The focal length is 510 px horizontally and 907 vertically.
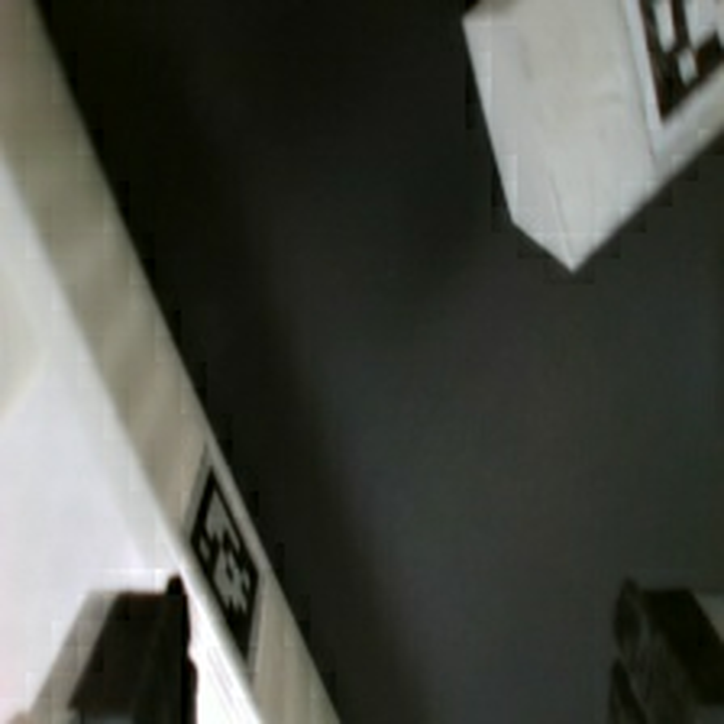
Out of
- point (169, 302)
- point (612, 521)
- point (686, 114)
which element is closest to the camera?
point (686, 114)

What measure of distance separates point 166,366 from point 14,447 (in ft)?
0.126

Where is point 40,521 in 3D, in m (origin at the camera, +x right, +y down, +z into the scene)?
(-0.080, 0.023, 0.125)

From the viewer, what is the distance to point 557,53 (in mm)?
90

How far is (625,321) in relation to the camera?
0.134 metres

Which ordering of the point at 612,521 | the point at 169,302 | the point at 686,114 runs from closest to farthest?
the point at 686,114
the point at 169,302
the point at 612,521

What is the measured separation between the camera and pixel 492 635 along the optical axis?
0.479ft

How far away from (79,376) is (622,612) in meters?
0.096

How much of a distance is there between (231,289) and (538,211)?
0.070 m

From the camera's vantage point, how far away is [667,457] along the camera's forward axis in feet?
0.467

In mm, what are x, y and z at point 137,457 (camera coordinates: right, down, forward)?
(-44, 11, 99)

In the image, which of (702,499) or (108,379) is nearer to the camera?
(108,379)

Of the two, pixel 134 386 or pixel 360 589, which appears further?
pixel 360 589

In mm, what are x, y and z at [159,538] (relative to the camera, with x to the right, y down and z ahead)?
(-40, 20, 100)

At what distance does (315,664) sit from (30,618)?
0.238 feet

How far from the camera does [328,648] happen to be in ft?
0.462

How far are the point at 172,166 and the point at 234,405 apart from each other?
0.114 ft

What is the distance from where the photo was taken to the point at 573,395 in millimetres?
136

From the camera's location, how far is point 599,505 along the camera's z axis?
0.468 feet

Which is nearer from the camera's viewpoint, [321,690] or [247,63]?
[247,63]

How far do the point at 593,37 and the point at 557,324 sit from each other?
0.166ft

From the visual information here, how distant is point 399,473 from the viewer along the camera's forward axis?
0.440 feet

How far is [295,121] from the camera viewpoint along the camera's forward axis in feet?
0.383
